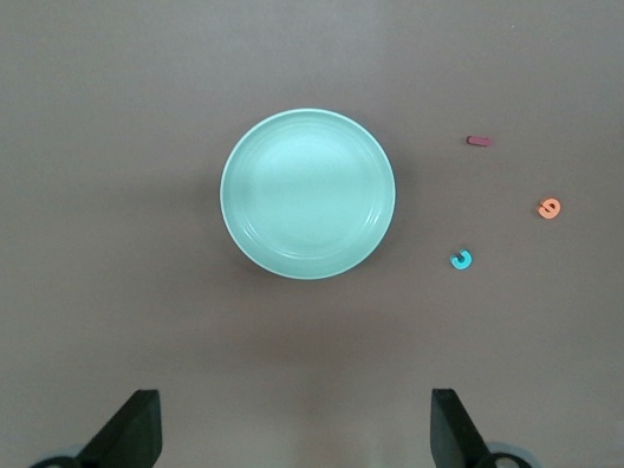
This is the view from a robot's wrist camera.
How far from the camera would you say the spot at pixel column 130, row 405 is? Answer: 14.7 centimetres
Please tell me the depth of the green plate @ column 309, row 194 as seen from the camera. Answer: 54.1 centimetres
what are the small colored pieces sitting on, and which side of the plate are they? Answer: They're on the grey-brown surface, to the right of the plate.
Let me know whether the spot at pixel column 281, row 323 is farther from the camera than 40 centimetres. (yes/no) Answer: Yes
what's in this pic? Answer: A wrist-camera view of a mint-green plate on a plain grey-brown surface, with three small colored pieces to its right and dark gripper fingers at the bottom edge.
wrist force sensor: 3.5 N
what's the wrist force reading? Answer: The wrist force sensor reads 3.5 N.
